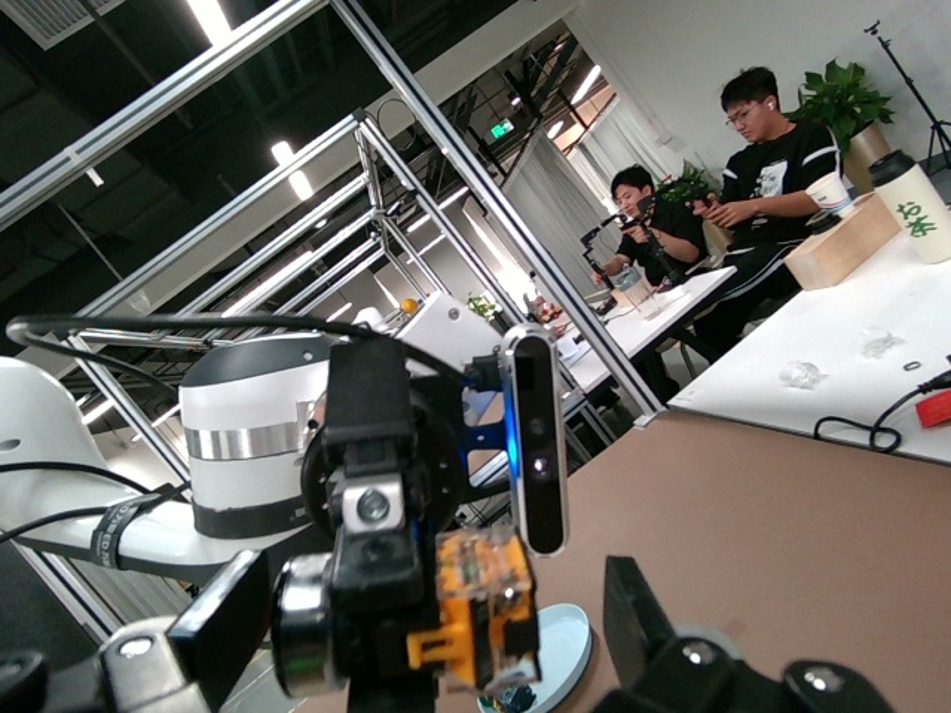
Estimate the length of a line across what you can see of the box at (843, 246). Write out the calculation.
Actual span ≈ 10.1 cm
Opposite edges: (830, 229), (859, 265)
Span in the image = sqrt((859 - 830)^2 + (265 - 229)^2) = 46 px
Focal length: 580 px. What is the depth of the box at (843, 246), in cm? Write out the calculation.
Depth = focal length * actual span / span in the image = 580 * 10.1 / 46 = 127.3 cm
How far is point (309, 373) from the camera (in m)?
0.31
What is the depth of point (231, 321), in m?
0.23
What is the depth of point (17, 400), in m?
0.41
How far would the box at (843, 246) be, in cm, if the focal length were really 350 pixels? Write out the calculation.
Depth = focal length * actual span / span in the image = 350 * 10.1 / 46 = 76.8 cm
